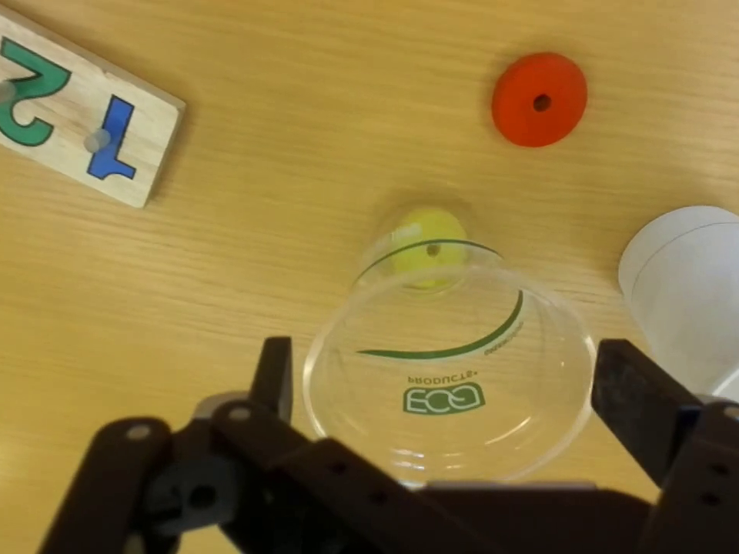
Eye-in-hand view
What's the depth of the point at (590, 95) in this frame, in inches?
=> about 9.6 inches
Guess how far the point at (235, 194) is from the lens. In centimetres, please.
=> about 26.6 centimetres
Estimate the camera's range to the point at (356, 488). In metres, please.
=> about 0.086 metres
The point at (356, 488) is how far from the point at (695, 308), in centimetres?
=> about 16.3 centimetres
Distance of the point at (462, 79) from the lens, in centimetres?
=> about 24.0 centimetres
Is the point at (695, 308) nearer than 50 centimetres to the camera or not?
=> yes
